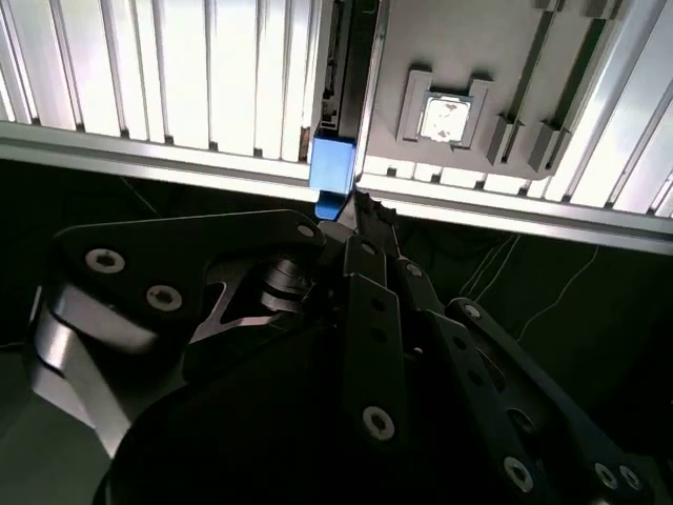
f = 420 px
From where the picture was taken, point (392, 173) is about 37cm away.
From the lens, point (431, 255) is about 140cm away.
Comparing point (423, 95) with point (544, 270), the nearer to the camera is point (423, 95).
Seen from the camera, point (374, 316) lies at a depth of 9cm.
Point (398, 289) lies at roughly 12cm from the camera.
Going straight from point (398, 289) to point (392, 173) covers 27cm.
